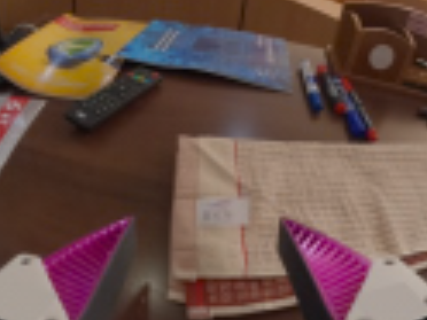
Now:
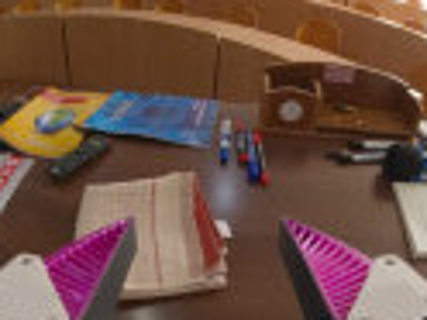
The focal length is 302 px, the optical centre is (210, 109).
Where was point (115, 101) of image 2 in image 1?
[155, 30]
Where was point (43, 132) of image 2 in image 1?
[58, 65]
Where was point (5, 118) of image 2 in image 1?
[6, 48]
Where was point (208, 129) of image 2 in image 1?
[285, 69]
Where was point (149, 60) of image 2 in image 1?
[165, 7]
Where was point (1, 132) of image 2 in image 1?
[0, 66]
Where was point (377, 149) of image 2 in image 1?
out of view
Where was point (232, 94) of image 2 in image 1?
hidden
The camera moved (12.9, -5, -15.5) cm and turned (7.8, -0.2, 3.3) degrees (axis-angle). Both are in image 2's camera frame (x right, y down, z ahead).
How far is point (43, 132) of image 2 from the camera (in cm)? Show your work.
In image 1: (58, 65)
Lens distortion: too large to triangulate
Depth: about 61.0 cm
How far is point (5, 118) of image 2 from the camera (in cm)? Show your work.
In image 1: (6, 48)
Lens distortion: too large to triangulate
Depth: about 58.7 cm
